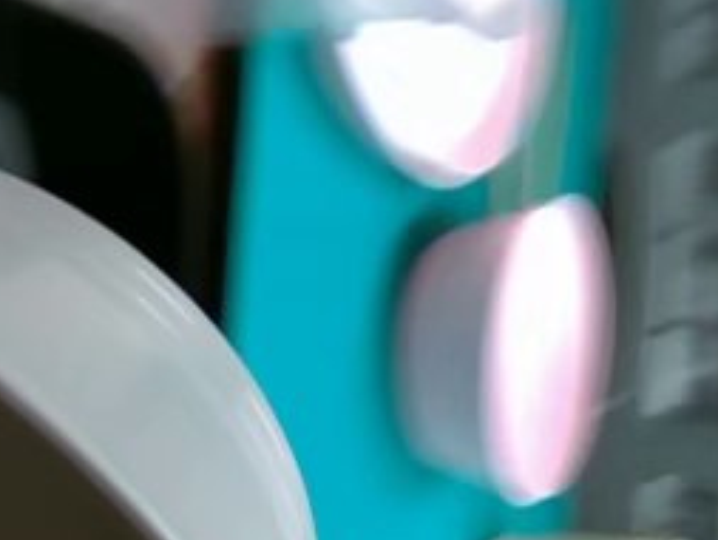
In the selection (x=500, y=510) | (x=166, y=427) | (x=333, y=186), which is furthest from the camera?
(x=500, y=510)

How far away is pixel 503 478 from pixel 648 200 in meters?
0.251

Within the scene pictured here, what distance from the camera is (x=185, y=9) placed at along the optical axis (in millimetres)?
252

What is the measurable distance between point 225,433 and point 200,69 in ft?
0.616

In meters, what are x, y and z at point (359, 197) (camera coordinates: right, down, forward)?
(0.000, -0.025, 0.332)

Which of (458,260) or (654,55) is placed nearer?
(458,260)

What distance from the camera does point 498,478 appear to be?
34.1cm

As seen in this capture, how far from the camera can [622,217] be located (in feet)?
1.767

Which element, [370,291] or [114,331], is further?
[370,291]

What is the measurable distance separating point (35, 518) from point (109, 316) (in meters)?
0.047

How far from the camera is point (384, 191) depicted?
0.348 meters

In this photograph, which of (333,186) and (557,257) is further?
(557,257)

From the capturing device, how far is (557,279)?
41.0cm

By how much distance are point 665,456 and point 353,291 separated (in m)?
0.274

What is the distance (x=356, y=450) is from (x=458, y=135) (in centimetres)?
13.3

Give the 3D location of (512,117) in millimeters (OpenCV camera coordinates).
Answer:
(65, -64, 409)

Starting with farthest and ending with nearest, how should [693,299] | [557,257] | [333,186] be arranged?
[693,299], [557,257], [333,186]

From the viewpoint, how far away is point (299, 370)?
0.987 ft

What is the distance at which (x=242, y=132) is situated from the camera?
26.8 centimetres

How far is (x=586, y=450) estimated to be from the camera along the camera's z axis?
1.760 ft

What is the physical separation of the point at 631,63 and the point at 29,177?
417mm

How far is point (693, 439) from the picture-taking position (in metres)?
0.511

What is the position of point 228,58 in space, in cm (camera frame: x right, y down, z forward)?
(-3.8, -6.0, 27.0)
